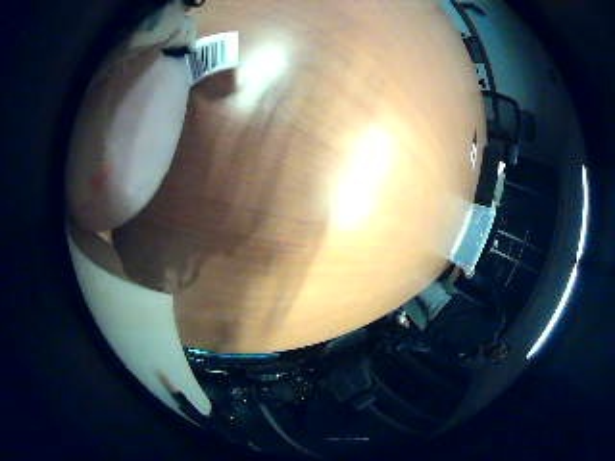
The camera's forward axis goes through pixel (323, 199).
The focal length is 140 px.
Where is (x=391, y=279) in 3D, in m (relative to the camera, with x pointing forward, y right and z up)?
(0.260, 0.139, -0.177)

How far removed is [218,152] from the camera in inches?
2.99

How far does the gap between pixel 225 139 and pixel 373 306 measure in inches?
15.54

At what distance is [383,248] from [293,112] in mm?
206

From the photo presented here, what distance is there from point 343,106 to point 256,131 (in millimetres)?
71

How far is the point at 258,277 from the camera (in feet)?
0.373

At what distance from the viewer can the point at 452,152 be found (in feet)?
0.844

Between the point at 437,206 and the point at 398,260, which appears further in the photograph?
the point at 437,206

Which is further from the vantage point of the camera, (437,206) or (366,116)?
(437,206)

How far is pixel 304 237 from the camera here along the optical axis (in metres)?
0.125

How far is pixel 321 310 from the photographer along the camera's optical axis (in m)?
0.176

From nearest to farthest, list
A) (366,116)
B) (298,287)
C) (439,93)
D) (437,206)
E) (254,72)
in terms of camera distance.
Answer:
(254,72)
(366,116)
(298,287)
(439,93)
(437,206)

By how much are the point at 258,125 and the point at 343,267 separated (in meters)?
0.171

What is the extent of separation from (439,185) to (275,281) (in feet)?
1.075

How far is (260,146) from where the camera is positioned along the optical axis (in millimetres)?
88

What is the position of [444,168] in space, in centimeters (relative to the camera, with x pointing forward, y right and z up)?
(24.7, 25.4, 5.9)

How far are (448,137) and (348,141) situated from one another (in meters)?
0.274

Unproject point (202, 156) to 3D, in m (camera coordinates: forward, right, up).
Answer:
(0.071, -0.078, 0.025)

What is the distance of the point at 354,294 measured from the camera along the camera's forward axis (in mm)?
204

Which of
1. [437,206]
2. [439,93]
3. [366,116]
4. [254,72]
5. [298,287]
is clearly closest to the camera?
[254,72]

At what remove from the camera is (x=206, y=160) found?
73 millimetres

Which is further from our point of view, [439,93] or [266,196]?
[439,93]

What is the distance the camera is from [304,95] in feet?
0.296
